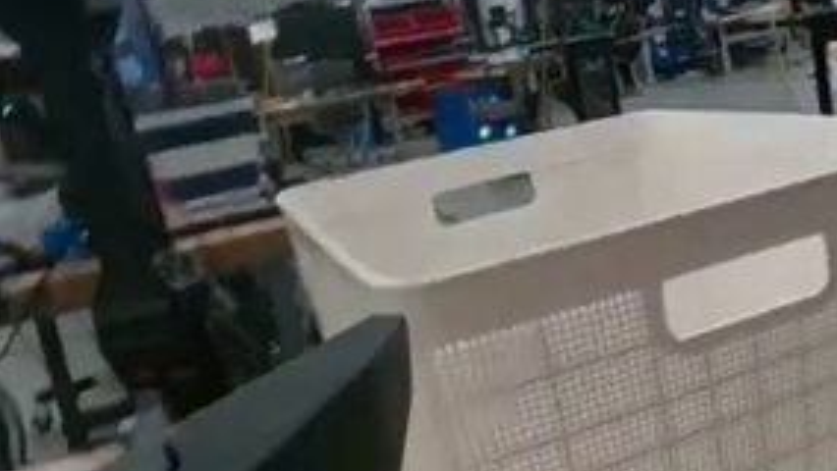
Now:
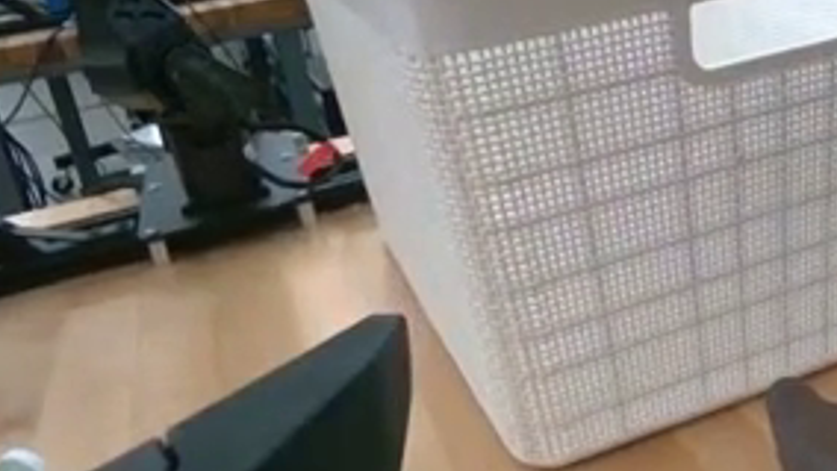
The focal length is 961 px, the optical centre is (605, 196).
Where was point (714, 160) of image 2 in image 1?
[695, 423]
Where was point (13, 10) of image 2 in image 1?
[6, 252]
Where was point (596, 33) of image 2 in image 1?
[576, 315]
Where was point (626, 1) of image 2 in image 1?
[602, 282]
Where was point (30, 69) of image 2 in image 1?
[21, 311]
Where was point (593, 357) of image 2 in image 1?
out of view
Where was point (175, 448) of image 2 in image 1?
on the gripper
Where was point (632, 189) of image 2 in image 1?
[617, 458]
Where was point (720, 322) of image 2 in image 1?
out of view
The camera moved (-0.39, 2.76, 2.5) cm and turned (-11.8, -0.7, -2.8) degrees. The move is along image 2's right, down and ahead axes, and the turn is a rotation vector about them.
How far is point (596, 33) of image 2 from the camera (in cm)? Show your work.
Match in image 1: (576, 315)
Lens distortion: small
Corrected for the turn = (576, 315) rotated by (11.8, 0.7, 2.8) degrees = (587, 115)
Disparity in y = 115 − 33 = 82 px
Pixels from centre = 115 − 196 = -81 px
Depth = (focal length × move down − pixels from centre × move ahead) / disparity = (961 × 2.76 − (-81) × 2.5) / 82 = (2652.36 − (-202.5)) / 82 = 2854.86 / 82 = 34.8 cm
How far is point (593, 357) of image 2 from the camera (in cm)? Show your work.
Match in image 1: out of view, so can't triangulate
Estimated depth ≈ 39.7 cm
